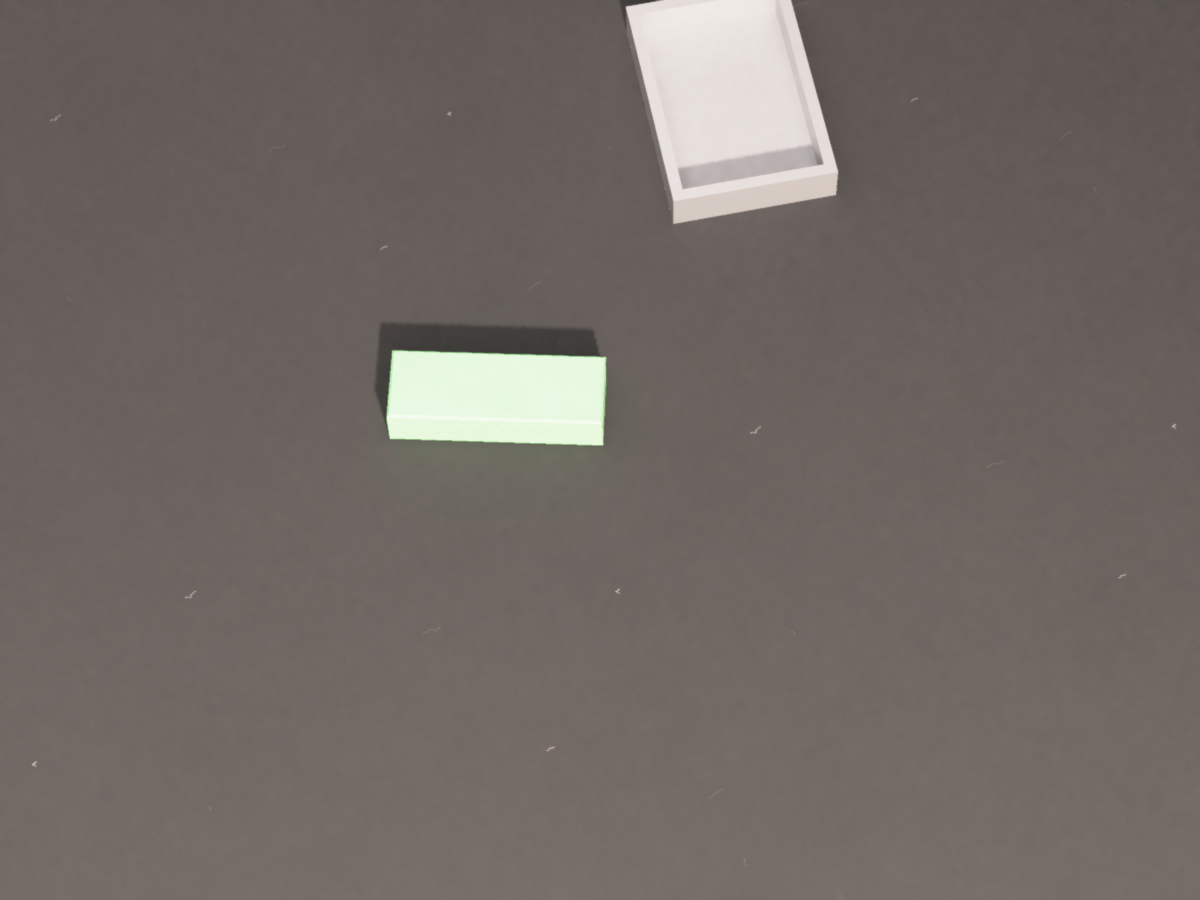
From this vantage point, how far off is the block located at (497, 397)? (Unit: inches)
45.8in

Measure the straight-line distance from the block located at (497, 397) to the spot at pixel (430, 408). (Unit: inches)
1.0in

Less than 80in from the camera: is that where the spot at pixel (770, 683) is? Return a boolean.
True

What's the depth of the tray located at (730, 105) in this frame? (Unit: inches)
48.8in

